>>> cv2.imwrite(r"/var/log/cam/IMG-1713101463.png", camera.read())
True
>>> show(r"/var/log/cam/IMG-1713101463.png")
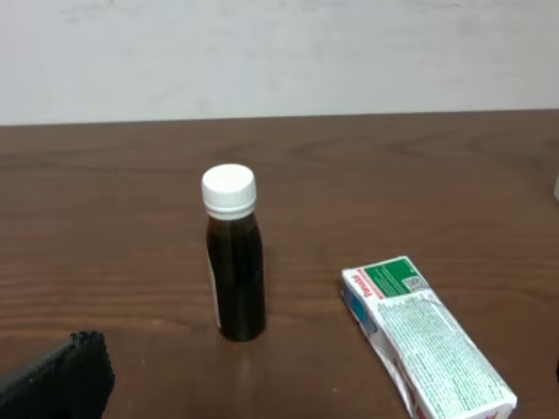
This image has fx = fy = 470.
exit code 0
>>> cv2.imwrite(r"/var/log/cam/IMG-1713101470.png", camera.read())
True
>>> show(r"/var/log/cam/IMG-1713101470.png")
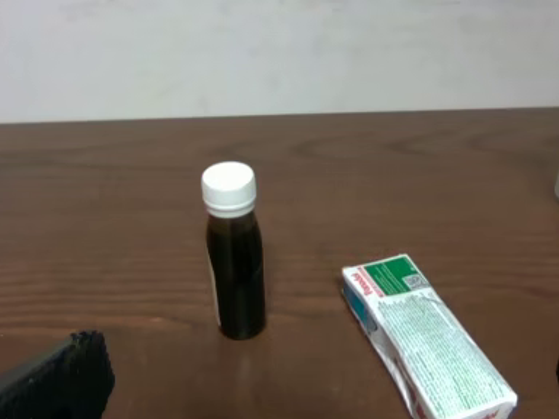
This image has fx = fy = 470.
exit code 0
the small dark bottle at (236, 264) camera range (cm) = 27.3
